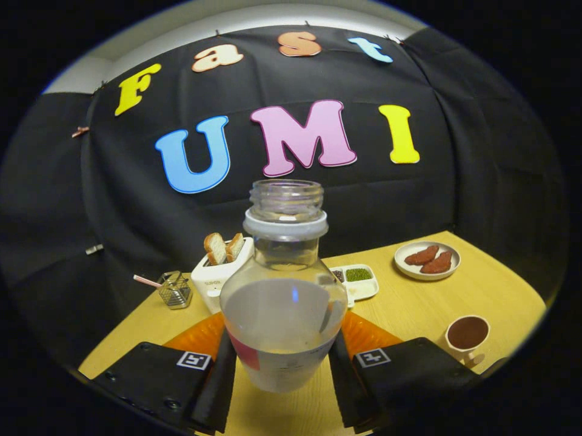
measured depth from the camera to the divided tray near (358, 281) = 44 cm
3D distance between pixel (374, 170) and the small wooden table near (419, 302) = 55 cm
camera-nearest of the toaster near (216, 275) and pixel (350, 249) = the toaster near (216, 275)
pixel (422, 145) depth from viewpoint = 67 cm
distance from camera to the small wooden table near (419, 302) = 32 cm
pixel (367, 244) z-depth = 74 cm
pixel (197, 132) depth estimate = 62 cm
